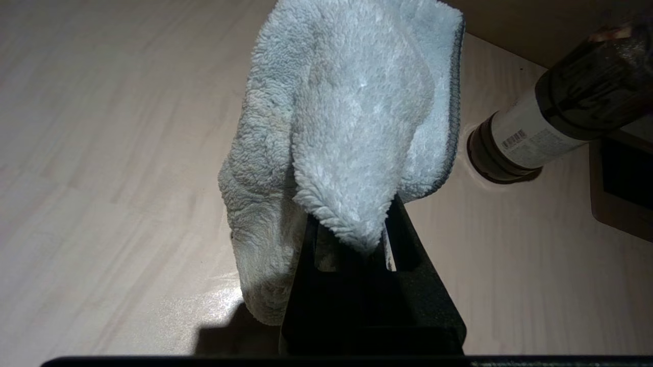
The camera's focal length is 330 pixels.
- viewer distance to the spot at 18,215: 23 centimeters
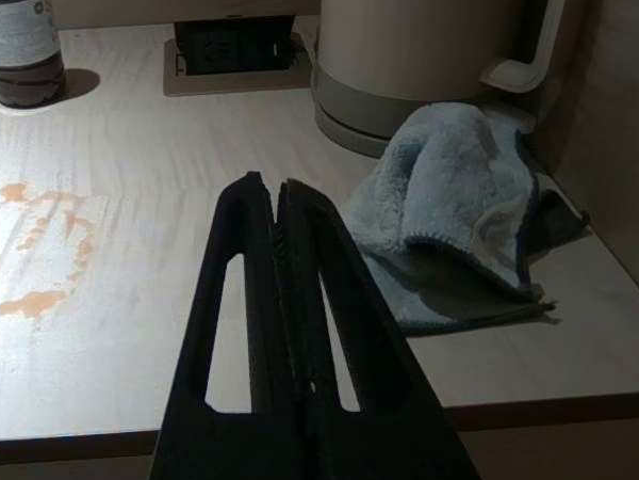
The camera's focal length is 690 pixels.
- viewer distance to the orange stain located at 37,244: 42 centimeters
